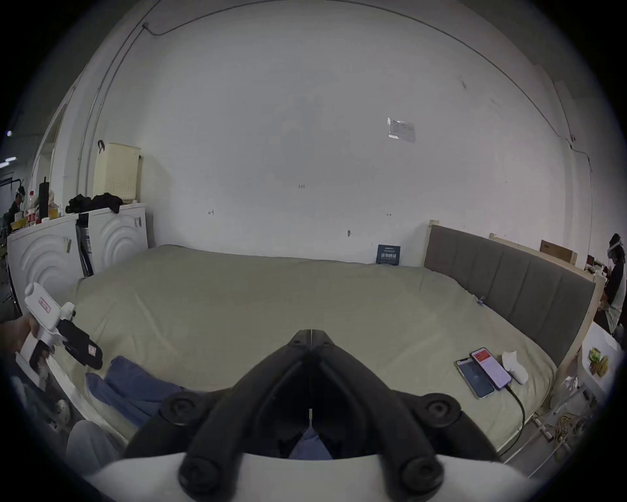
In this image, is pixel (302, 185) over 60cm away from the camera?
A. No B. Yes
B. Yes
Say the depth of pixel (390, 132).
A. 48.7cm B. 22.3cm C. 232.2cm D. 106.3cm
D. 106.3cm
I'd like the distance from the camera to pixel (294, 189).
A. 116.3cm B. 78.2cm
A. 116.3cm
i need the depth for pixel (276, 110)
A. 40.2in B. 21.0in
A. 40.2in
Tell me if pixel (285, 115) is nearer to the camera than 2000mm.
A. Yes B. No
A. Yes
